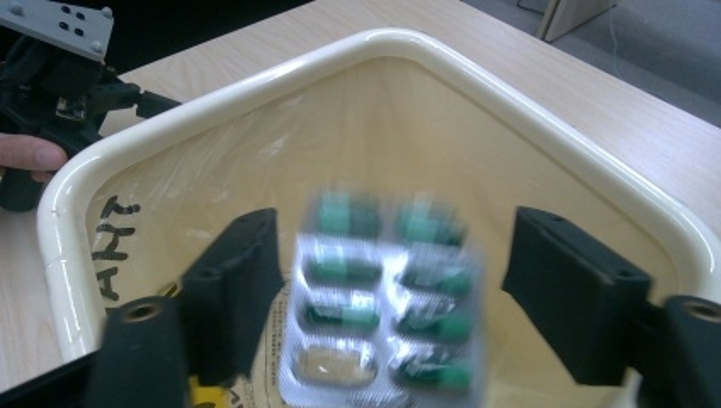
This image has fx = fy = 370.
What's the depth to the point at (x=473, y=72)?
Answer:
Approx. 14.5 cm.
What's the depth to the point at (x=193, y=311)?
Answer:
Approx. 6.5 cm.
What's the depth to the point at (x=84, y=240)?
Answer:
Approx. 10.9 cm.
